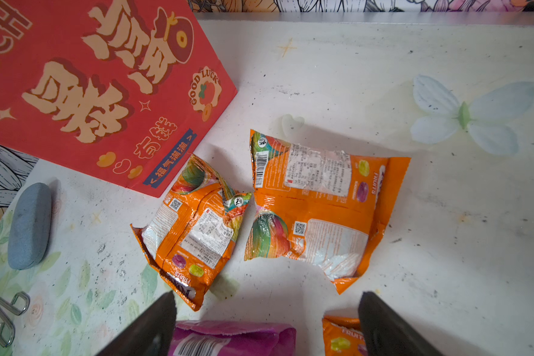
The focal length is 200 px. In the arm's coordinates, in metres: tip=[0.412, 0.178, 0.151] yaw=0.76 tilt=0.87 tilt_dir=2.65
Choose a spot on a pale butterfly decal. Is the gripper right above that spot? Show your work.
Pale butterfly decal: at (483, 117)
Where the gripper would land: (310, 282)
Gap right in the image ≈ 0.187 m
Gap up in the image ≈ 0.149 m
Image right, in the arm's axes = (cos(yaw), sin(yaw)) = (cos(0.76), sin(0.76)) = (0.725, 0.689)
Image up, in the arm's axes = (-sin(yaw), cos(yaw)) = (-0.689, 0.725)
Move = gap right * image right + gap up * image up = 0.187 * (0.725, 0.689) + 0.149 * (-0.689, 0.725) = (0.033, 0.237) m
Goal = tip + move = (0.412, 0.178) + (0.033, 0.237) = (0.445, 0.415) m
Length of the move = sqrt(0.033^2 + 0.237^2) = 0.239 m
Lined up (within 0.02 m)? 0.239 >= 0.02, so no
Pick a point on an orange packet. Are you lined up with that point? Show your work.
Orange packet: at (344, 344)
Where the gripper would land: (310, 282)
Gap right in the image ≈ 0.030 m
Gap up in the image ≈ -0.041 m
Image right, in the arm's axes = (cos(yaw), sin(yaw)) = (cos(0.76), sin(0.76)) = (0.725, 0.689)
Image up, in the arm's axes = (-sin(yaw), cos(yaw)) = (-0.689, 0.725)
Move = gap right * image right + gap up * image up = 0.030 * (0.725, 0.689) + (-0.041) * (-0.689, 0.725) = (0.050, -0.009) m
Goal = tip + move = (0.412, 0.178) + (0.050, -0.009) = (0.462, 0.169) m
Length of the move = sqrt(0.050^2 + (-0.009)^2) = 0.051 m
Lined up (within 0.02 m)? 0.051 >= 0.02, so no
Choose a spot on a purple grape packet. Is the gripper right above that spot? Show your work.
Purple grape packet: at (201, 338)
Where the gripper would land: (310, 282)
Gap right in the image ≈ -0.086 m
Gap up in the image ≈ -0.040 m
Image right, in the arm's axes = (cos(yaw), sin(yaw)) = (cos(0.76), sin(0.76)) = (0.725, 0.689)
Image up, in the arm's axes = (-sin(yaw), cos(yaw)) = (-0.689, 0.725)
Move = gap right * image right + gap up * image up = -0.086 * (0.725, 0.689) + (-0.040) * (-0.689, 0.725) = (-0.035, -0.088) m
Goal = tip + move = (0.412, 0.178) + (-0.035, -0.088) = (0.377, 0.090) m
Length of the move = sqrt((-0.035)^2 + (-0.088)^2) = 0.095 m
Lined up (within 0.02 m)? 0.095 >= 0.02, so no
